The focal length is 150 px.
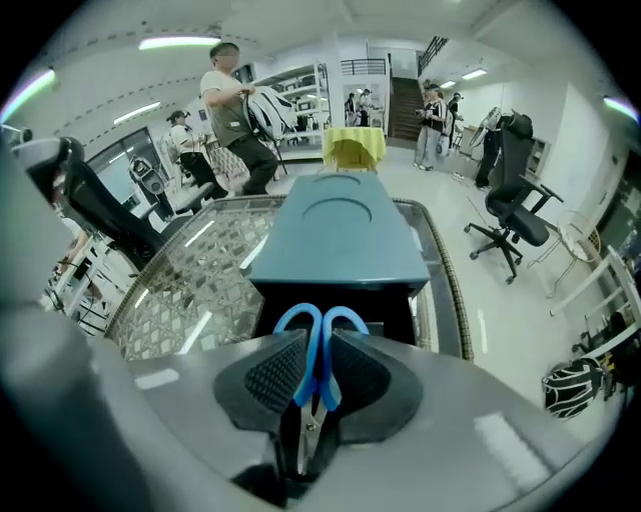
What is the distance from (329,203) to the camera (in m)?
0.195

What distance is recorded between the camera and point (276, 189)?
213.6cm

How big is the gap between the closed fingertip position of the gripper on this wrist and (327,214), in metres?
0.130

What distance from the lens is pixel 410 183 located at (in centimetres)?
190.5

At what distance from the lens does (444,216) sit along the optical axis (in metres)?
1.335

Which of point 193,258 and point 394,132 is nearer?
point 193,258

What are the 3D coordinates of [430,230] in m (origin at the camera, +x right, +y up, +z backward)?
(0.217, 0.053, -0.258)

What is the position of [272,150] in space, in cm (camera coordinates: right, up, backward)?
(-74.0, 167.6, -202.3)

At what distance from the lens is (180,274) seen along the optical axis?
0.262 metres

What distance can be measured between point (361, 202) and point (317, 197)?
6.1 cm

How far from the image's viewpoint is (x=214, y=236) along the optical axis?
325mm

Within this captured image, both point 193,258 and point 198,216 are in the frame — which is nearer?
point 193,258

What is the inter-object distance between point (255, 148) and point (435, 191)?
224.8 cm

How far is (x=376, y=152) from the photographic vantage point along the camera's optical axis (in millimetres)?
1304

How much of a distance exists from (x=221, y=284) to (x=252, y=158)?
1192 millimetres

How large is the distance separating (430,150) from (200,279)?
138.50 inches

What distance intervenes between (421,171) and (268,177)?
2707mm

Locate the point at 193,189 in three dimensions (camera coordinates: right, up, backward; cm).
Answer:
(-345.4, 185.5, -321.3)

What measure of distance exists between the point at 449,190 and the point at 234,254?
2744 millimetres

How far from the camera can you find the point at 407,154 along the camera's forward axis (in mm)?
2470

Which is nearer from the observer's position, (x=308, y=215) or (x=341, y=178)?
(x=308, y=215)

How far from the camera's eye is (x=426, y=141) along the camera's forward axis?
6.584 feet

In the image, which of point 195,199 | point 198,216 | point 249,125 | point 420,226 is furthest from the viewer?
point 249,125

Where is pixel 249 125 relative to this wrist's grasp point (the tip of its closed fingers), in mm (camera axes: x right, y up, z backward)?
(-527, 1057, -763)

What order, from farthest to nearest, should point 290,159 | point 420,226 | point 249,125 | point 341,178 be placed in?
point 290,159 → point 249,125 → point 420,226 → point 341,178

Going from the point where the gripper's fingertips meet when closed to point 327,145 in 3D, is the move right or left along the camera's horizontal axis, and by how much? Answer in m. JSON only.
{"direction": "right", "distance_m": 0.080}
